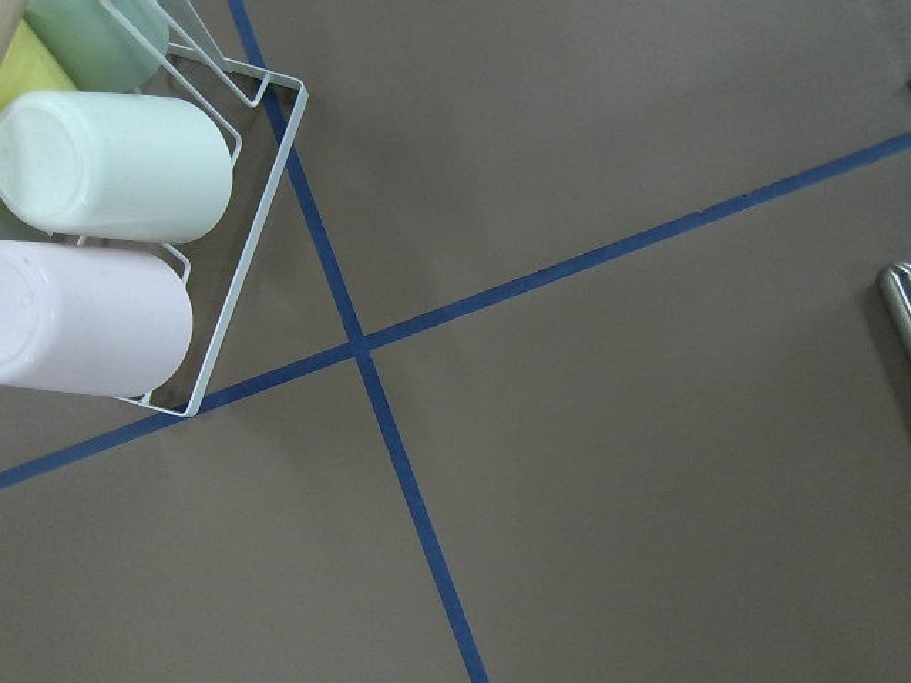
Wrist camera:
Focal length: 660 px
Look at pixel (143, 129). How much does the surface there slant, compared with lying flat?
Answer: 61°
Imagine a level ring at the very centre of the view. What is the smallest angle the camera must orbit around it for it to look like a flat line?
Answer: 82°
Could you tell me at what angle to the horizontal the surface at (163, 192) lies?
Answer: 76°
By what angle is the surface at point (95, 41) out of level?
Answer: 84°
